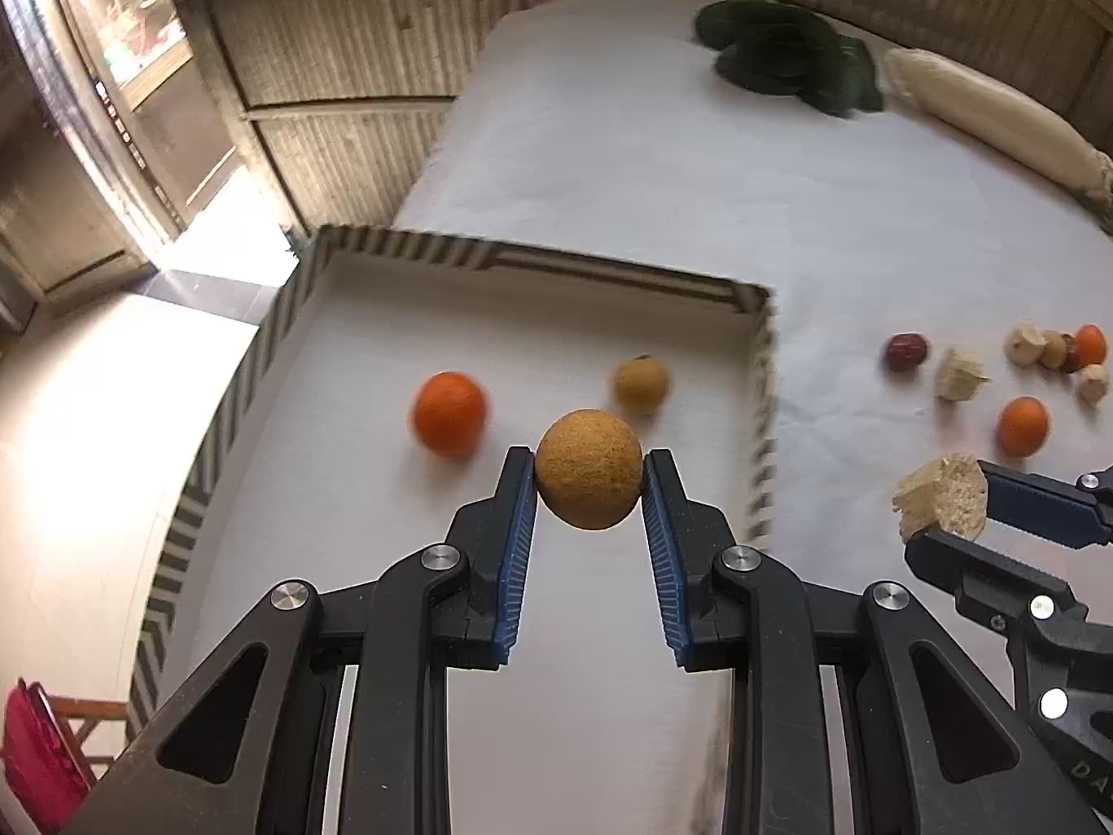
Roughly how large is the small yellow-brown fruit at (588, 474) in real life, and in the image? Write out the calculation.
True size ≈ 2.8 cm
Edges: (588, 409), (588, 529)
Size in pixels = 529 - 409 = 120 px
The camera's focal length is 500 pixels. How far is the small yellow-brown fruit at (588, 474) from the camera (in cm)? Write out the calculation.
Distance = focal length × true size / size in pixels = 500 × 2.8 / 120 = 11.7 cm
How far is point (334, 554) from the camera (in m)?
0.18
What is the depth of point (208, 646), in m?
0.14
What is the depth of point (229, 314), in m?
1.22
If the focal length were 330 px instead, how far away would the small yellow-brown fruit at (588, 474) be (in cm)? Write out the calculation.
Distance = focal length × true size / size in pixels = 330 × 2.8 / 120 = 7.7 cm
